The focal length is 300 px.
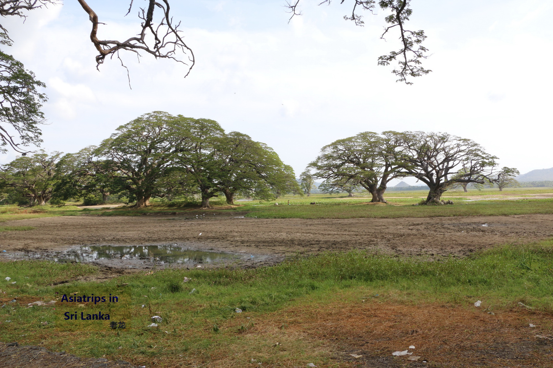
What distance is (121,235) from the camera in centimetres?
1622

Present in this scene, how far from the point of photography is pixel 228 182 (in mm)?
33781

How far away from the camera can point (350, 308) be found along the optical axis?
5.43m

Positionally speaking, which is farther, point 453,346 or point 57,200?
point 57,200

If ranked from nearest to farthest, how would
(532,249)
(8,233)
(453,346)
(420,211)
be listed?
(453,346), (532,249), (8,233), (420,211)

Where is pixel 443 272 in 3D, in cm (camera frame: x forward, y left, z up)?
(711, -395, -210)

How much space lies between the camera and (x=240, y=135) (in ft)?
114

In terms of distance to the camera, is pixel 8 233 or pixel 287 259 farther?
pixel 8 233

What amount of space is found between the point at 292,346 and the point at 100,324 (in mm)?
3250

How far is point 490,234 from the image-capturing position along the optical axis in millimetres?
13031

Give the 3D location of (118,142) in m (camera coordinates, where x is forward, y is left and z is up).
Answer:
(34.38, 18.02, 4.74)

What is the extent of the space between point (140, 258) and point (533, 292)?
11167mm

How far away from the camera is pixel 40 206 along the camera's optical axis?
1641 inches

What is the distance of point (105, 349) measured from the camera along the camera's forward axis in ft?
13.2

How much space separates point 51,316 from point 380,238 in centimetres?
1155

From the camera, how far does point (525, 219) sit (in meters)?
17.3

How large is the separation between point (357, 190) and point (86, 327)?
39.6 m

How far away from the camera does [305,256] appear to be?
1014cm

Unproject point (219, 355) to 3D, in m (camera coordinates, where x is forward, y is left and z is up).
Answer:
(3.80, 0.71, -2.17)

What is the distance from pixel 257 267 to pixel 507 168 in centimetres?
3151

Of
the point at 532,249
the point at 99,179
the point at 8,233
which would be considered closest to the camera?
the point at 532,249

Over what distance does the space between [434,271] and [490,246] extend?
16.2ft

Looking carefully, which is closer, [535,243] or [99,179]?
[535,243]
